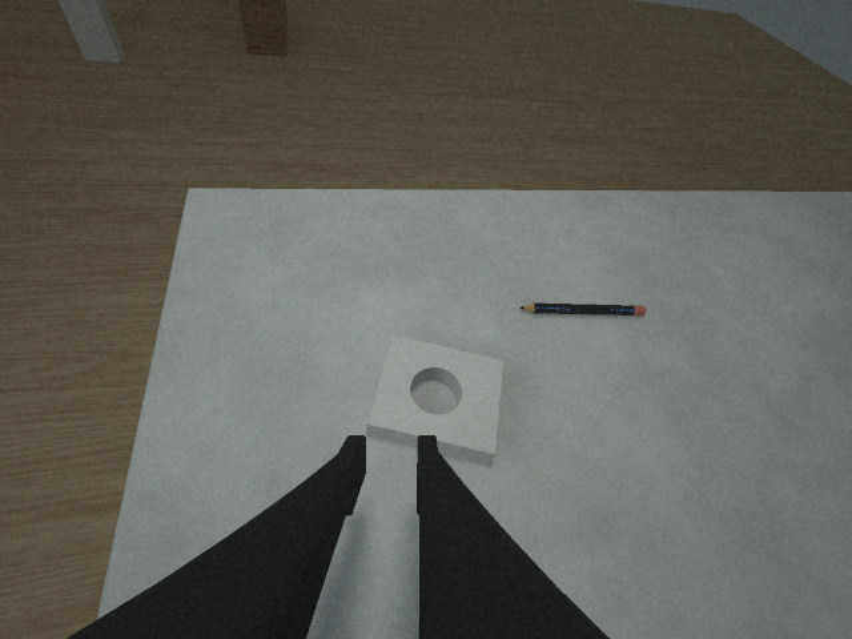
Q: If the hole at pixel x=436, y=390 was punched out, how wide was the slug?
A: 2.9 cm
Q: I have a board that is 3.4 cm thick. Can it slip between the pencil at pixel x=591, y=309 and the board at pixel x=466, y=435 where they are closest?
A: yes
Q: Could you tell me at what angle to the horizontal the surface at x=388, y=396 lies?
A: 0 degrees
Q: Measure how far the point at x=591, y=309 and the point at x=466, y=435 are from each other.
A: 14.1 cm
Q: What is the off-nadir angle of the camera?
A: 38 degrees
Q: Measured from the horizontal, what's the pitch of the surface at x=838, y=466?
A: 0 degrees
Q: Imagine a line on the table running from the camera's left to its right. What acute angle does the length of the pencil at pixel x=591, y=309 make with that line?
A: 5 degrees
